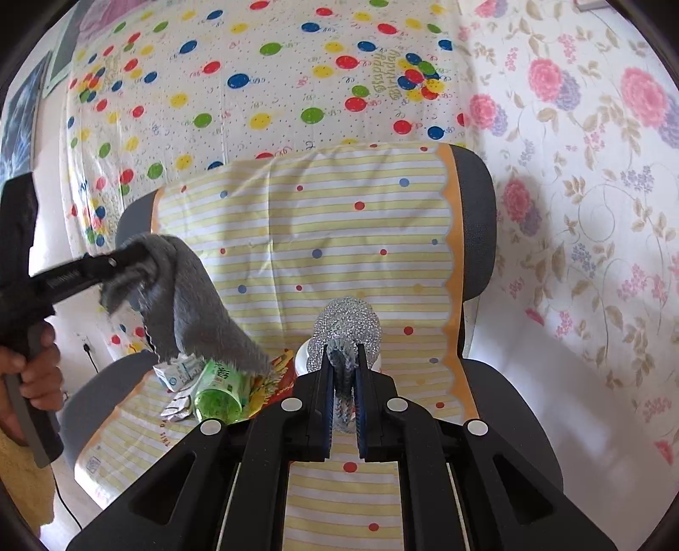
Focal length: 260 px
Q: Say the depth of the yellow striped cover near 339,212. Report lengths in mm. Roughly is fine.
A: ~384 millimeters.
Q: What distance separates the spot at pixel 553,289 from the camera, in mm? Roughly is fine.
A: ~449 millimeters.
Q: Can you tell if the small milk carton near 174,373 is more than 500 millimeters away from the camera? Yes or no?
A: No.
Q: Are the camera and the green plastic bottle near 218,396 separated by more than 400 millimeters? Yes or no?
A: No.
Q: farther from camera: the spot at pixel 177,319 or the spot at pixel 267,148?
A: The spot at pixel 267,148.
